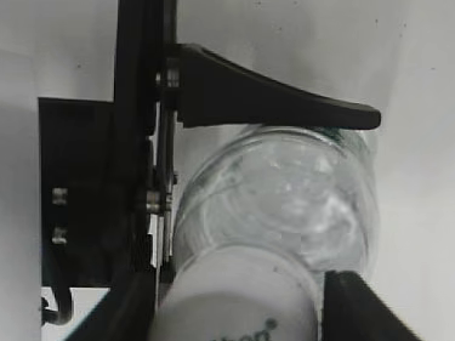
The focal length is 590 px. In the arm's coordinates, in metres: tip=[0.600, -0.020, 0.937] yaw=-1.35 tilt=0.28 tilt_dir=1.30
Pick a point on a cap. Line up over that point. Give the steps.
Cap: pixel (237, 335)
Where the gripper would land: (240, 316)
Gap right in the picture ~ 0.005 m
Gap up in the picture ~ 0.007 m, after correcting for the viewing angle (in raw pixels, the point is below the landing spot)
Picture right, in the arm's axes = (cos(yaw), sin(yaw)) = (cos(-1.35), sin(-1.35)) = (0.219, -0.976)
Picture up, in the arm's axes = (-sin(yaw), cos(yaw)) = (0.976, 0.219)
Move = gap right * picture right + gap up * picture up = 0.005 * (0.219, -0.976) + 0.007 * (0.976, 0.219) = (0.008, -0.003) m
New position = tip + move = (0.600, -0.020) + (0.008, -0.003) = (0.608, -0.023) m
Distance to move = sqrt(0.008**2 + (-0.003)**2) = 0.009 m
Lined up before the move (within 0.02 m)? 0.009 < 0.02, so yes
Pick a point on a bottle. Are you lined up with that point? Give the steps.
Bottle: pixel (279, 195)
Where the gripper would land: (240, 316)
Gap right in the picture ~ 0.002 m
Gap up in the picture ~ 0.015 m
Picture right, in the arm's axes = (cos(yaw), sin(yaw)) = (cos(-1.35), sin(-1.35)) = (0.219, -0.976)
Picture up, in the arm's axes = (-sin(yaw), cos(yaw)) = (0.976, 0.219)
Move = gap right * picture right + gap up * picture up = 0.002 * (0.219, -0.976) + 0.015 * (0.976, 0.219) = (0.015, 0.001) m
New position = tip + move = (0.600, -0.020) + (0.015, 0.001) = (0.615, -0.019) m
Distance to move = sqrt(0.015**2 + 0.001**2) = 0.015 m
Lined up (within 0.02 m)? 0.015 < 0.02, so yes
